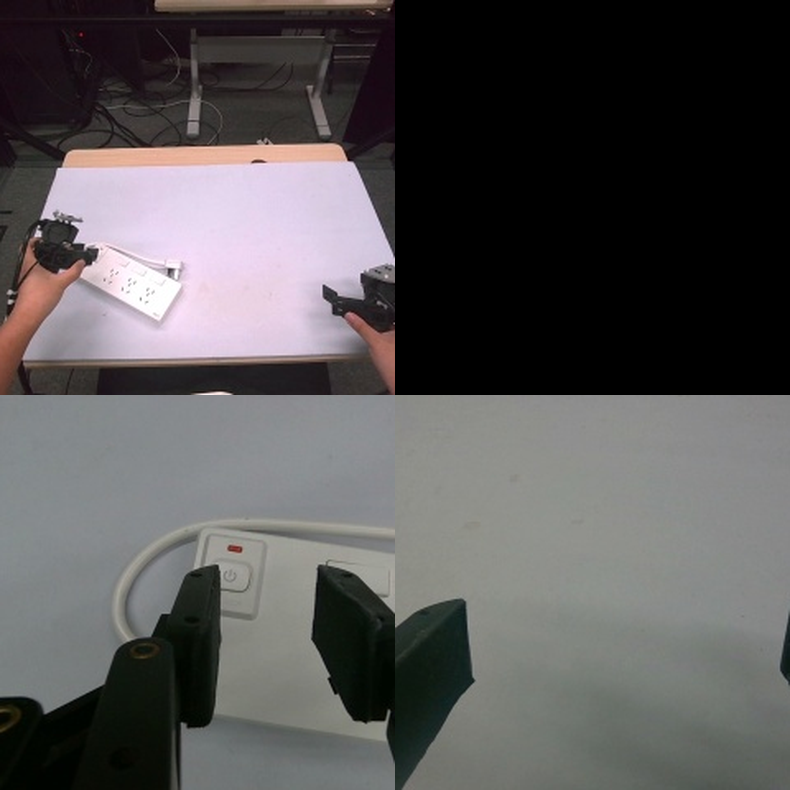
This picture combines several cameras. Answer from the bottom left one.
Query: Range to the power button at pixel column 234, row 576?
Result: Estimated at 16.4 centimetres.
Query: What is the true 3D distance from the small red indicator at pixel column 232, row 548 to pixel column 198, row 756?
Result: About 10.0 centimetres apart.
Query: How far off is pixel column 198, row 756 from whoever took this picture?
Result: I'd estimate 17.1 centimetres.
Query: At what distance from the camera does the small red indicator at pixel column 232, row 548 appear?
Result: It's roughly 16.9 centimetres from the lens.
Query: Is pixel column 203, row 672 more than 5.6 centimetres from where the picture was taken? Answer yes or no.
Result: yes
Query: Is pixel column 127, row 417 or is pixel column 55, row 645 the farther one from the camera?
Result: The farther one is pixel column 127, row 417.
